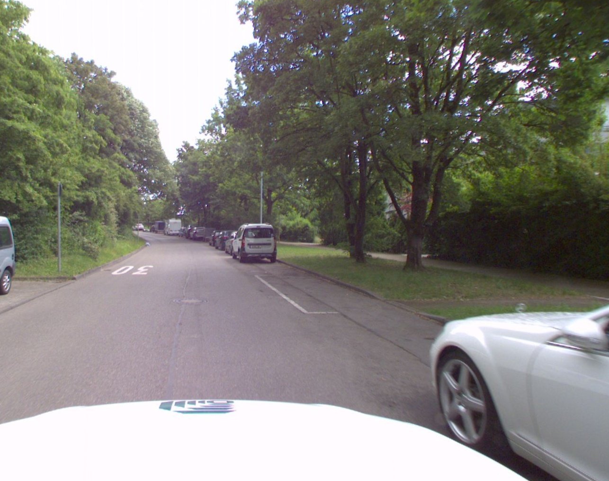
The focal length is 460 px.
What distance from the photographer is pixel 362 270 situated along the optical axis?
15078 millimetres

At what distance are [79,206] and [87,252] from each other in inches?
125

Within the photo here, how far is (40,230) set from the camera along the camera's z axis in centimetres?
1494

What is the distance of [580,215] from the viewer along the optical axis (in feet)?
50.0

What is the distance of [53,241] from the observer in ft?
51.5

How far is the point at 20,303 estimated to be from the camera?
8.33m

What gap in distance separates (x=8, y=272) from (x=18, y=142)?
6.14 metres

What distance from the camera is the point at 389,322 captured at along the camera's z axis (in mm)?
8025

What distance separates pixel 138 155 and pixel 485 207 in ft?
114

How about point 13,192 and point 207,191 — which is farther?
point 207,191

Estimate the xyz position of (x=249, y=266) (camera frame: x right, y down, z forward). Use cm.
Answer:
(-239, 107, 1886)

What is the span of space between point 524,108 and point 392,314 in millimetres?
9955

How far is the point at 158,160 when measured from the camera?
49322 millimetres

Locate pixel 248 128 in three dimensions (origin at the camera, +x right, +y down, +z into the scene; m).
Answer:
(-2.12, -4.05, 16.65)

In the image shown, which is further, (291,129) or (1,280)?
(291,129)

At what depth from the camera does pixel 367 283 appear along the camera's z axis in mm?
12379

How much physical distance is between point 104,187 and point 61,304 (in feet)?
45.6

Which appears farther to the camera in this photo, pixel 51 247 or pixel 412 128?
pixel 51 247

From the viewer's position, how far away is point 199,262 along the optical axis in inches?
818

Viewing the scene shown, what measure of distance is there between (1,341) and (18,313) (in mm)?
2192

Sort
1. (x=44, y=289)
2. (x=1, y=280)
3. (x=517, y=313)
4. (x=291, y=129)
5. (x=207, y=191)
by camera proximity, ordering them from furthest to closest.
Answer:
(x=207, y=191) → (x=291, y=129) → (x=44, y=289) → (x=1, y=280) → (x=517, y=313)

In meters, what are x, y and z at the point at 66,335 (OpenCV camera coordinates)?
(-3.46, 1.38, 6.10)

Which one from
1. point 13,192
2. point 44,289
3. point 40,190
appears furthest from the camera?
point 40,190
